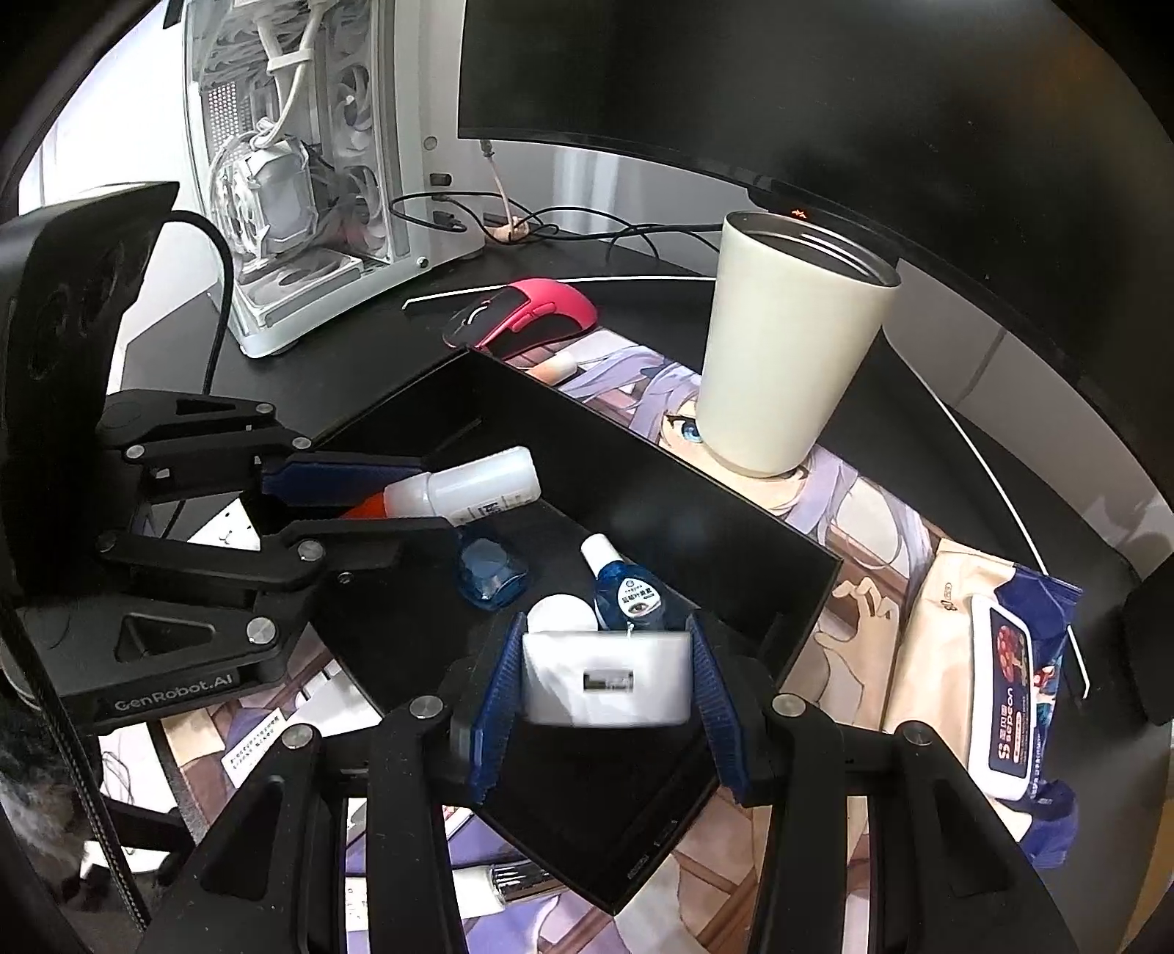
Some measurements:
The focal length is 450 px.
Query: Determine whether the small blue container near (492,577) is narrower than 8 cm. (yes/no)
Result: yes
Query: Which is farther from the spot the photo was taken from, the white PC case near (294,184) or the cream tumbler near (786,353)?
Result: the white PC case
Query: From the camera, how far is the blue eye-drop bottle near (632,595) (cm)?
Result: 17.3 cm
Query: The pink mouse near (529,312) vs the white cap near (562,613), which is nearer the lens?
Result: the white cap
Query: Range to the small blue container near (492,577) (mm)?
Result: 180 mm
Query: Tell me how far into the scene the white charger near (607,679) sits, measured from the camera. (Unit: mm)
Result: 103 mm
